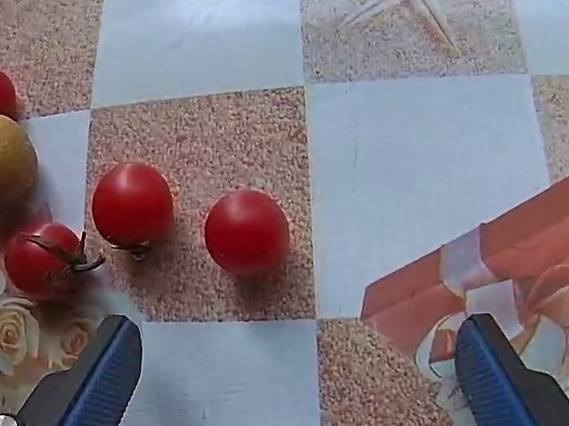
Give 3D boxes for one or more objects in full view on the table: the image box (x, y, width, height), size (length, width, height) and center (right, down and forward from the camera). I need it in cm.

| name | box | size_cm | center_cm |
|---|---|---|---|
| red cherry tomato | [3, 222, 99, 78] | [2.2, 2.0, 2.0] | [-6.3, 1.4, 13.1] |
| red cherry tomato | [91, 162, 82, 88] | [2.1, 2.0, 1.7] | [-3.8, -0.1, 13.2] |

